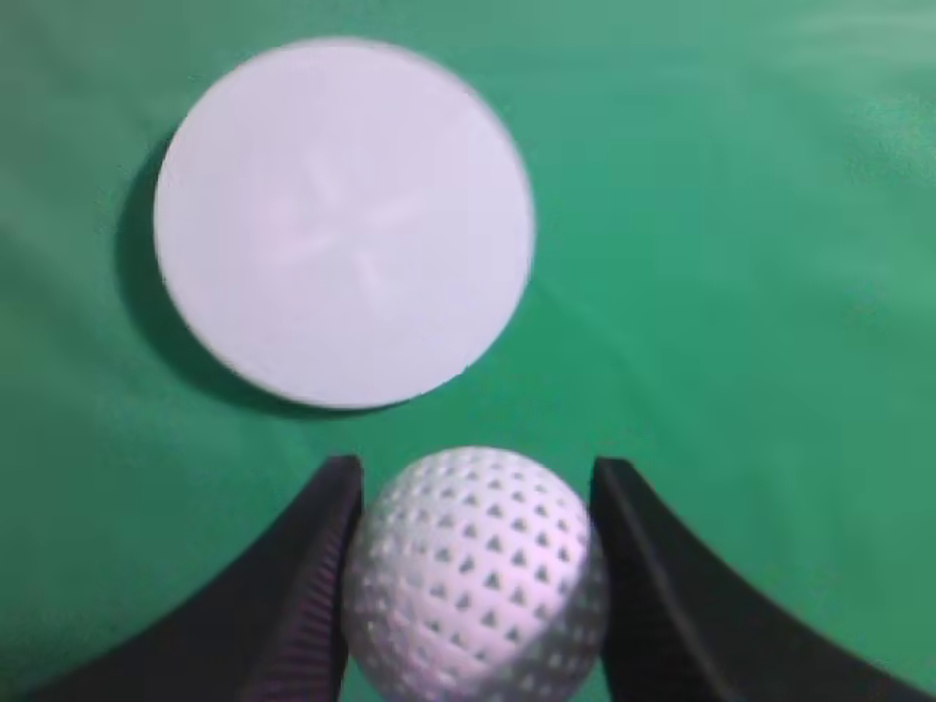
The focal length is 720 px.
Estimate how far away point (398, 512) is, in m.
0.097
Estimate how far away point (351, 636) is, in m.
0.094
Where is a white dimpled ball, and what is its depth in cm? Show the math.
Position in the image: (476, 575)
Edges: (347, 574), (606, 574)
Apparent size = 606 - 347 = 259 px
Real size ≈ 3.5 cm
Depth = focal length × real size / apparent size = 720 × 3.5 / 259 = 9.7 cm
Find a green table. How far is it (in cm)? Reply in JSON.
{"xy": [731, 263], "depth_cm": 24.1}
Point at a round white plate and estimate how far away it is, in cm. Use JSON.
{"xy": [344, 220], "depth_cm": 23.3}
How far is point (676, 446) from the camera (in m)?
0.245
